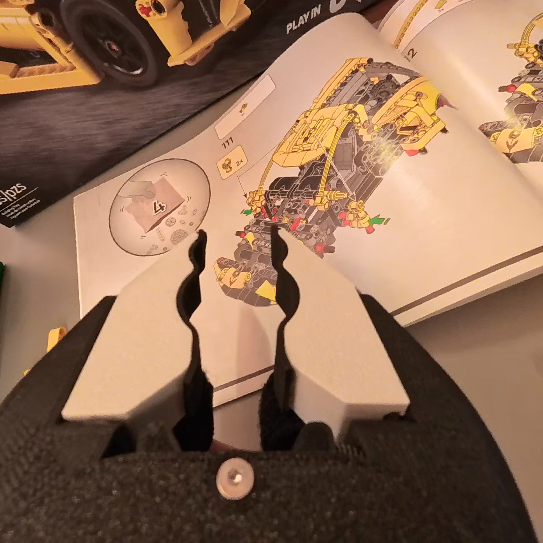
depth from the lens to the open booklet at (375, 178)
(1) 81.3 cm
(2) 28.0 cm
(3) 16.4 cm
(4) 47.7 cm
3
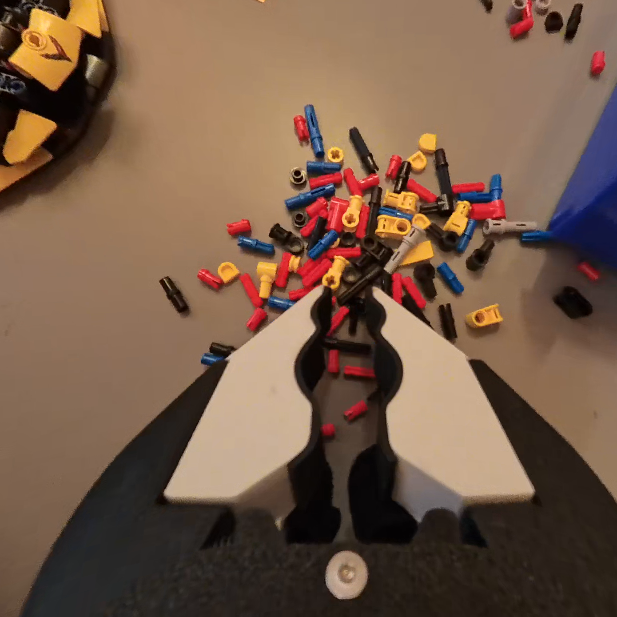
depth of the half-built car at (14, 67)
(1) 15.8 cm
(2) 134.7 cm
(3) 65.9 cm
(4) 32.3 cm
1
